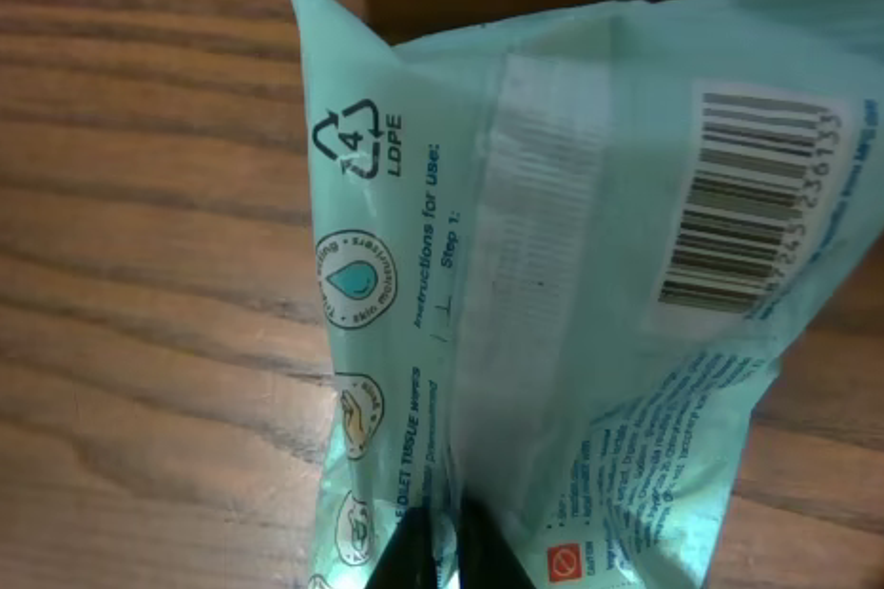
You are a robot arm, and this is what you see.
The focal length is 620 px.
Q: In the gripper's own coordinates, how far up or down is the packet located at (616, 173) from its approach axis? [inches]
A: 2.2 in up.
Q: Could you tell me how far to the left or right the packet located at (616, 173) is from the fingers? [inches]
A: 1.0 in to the right.
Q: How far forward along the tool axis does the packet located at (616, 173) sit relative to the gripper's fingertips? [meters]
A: 0.016 m.
